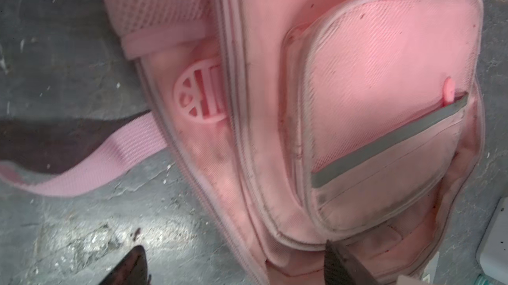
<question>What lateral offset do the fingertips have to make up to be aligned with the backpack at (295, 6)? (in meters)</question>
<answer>That's 0.031 m to the right.</answer>
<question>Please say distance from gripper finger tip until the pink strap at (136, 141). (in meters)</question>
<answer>0.102 m in a straight line.</answer>
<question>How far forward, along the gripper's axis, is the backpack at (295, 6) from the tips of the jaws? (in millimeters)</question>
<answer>Around 89 mm to go.</answer>
